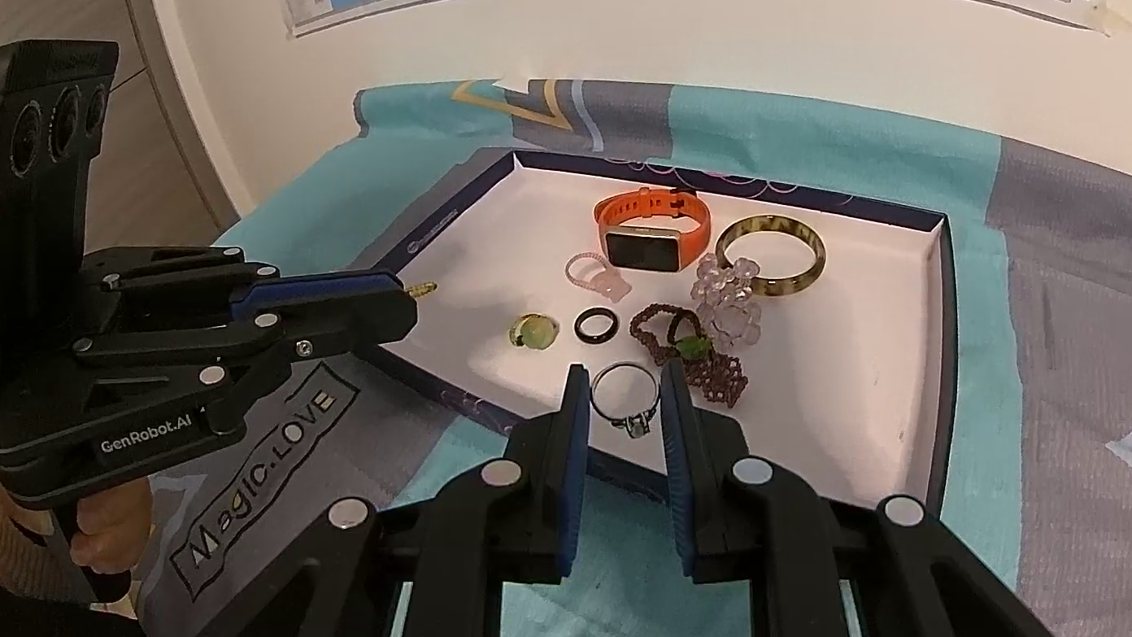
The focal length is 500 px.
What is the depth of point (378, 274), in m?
0.154
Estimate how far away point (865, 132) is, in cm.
31.3
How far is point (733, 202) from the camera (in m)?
0.296
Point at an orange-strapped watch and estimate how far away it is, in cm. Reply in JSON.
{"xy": [661, 249], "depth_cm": 26.6}
